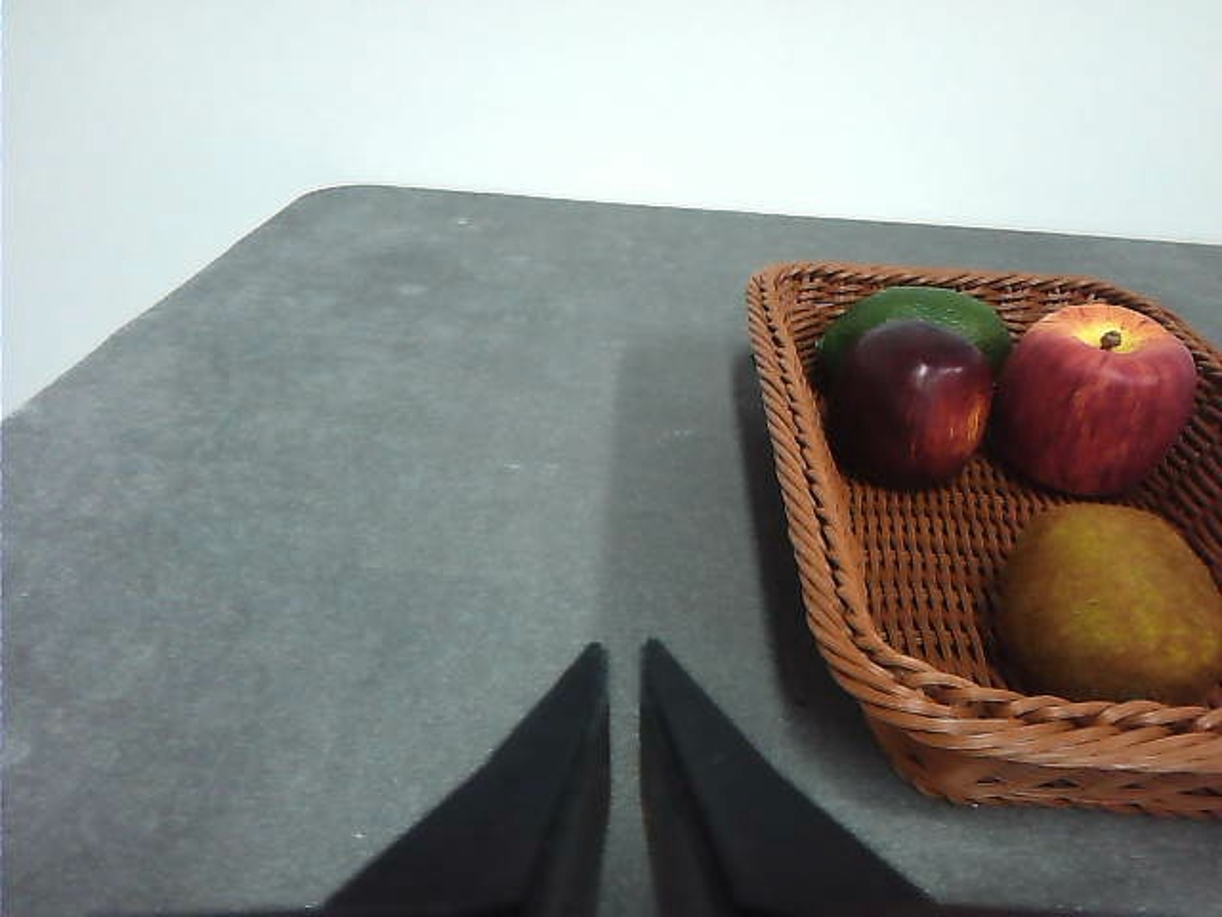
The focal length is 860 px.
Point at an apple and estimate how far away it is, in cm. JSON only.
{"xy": [1096, 386], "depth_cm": 32.1}
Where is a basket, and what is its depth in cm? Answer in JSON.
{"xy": [898, 568], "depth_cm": 31.3}
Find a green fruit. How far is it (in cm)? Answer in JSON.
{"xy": [1110, 616], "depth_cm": 23.7}
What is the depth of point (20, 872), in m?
0.210
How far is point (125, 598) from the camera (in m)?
0.292
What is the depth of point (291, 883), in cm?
21.3
